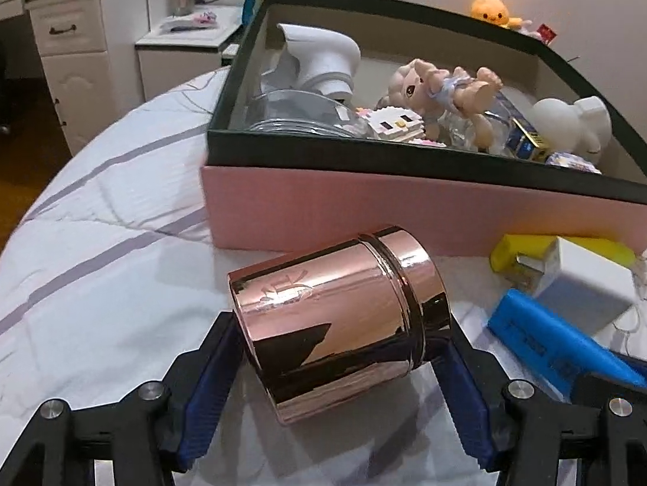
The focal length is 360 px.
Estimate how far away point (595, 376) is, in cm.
9.8
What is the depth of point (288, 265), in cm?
9.3
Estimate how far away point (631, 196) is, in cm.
14.4
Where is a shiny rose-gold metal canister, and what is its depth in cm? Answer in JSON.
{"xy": [335, 320], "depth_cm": 8.0}
